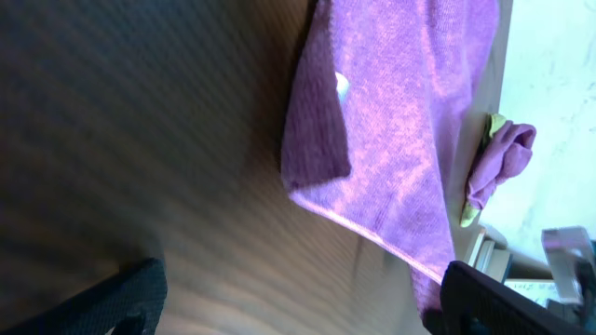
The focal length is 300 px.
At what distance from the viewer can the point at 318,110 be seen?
0.369 ft

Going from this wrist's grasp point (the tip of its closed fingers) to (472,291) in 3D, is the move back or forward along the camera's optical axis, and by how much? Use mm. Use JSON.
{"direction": "back", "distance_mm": 17}

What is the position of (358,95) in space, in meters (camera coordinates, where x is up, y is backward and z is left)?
(0.039, -0.162, -0.031)

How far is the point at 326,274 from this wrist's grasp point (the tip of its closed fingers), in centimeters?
11.6

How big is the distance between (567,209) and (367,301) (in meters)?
0.939

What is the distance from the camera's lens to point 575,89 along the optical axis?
0.553 m

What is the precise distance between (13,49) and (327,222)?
155 mm

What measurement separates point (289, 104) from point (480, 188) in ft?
1.765

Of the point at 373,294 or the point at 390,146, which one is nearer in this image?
the point at 390,146

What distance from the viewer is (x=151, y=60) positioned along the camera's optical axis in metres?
0.081

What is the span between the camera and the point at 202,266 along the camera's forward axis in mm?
116

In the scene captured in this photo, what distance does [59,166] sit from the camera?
0.072 metres

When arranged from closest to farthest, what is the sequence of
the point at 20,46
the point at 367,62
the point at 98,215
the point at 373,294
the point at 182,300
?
1. the point at 20,46
2. the point at 98,215
3. the point at 182,300
4. the point at 367,62
5. the point at 373,294

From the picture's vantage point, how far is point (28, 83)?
0.064 m

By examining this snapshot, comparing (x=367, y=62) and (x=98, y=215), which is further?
(x=367, y=62)

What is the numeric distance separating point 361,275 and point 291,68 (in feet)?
0.640

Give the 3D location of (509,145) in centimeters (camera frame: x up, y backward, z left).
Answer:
(4.0, -53.1, -37.1)

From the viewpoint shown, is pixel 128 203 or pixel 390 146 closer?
pixel 128 203

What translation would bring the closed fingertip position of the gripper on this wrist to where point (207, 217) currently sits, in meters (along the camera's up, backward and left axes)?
(0.016, -0.016, 0.033)

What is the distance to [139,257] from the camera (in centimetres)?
9.4

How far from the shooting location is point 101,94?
74 millimetres

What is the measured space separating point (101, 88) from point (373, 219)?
0.158 m

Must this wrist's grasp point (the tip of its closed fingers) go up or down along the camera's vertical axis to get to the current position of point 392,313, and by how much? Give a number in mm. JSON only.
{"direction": "down", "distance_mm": 150}

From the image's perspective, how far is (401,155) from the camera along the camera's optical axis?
0.624 feet

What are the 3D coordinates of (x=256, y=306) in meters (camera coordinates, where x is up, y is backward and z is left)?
(-0.069, -0.151, 0.022)

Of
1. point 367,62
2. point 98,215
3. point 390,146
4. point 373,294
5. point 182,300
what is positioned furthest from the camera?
point 373,294

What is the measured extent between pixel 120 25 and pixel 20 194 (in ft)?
0.150
